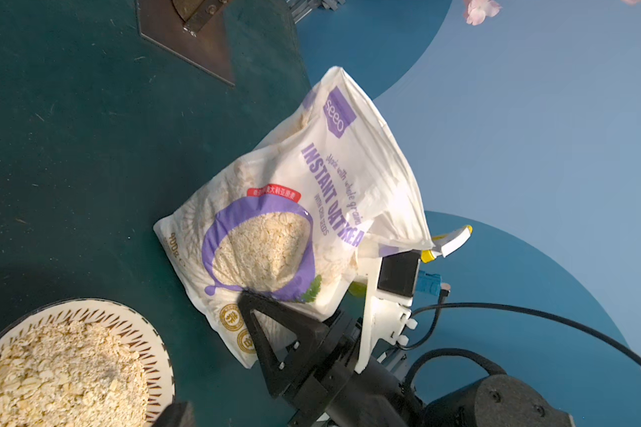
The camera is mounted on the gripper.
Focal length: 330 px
The side offset from the fingertips to the oat bag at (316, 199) works out to 3 cm right.
The side offset from the fingertips to the lattice bowl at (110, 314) works out to 11 cm left.
Measured along the approach axis, the fingertips are short of the oat bag by 15 cm.
Projected onto the approach axis, the distance from the fingertips to the lattice bowl comes to 10 cm.
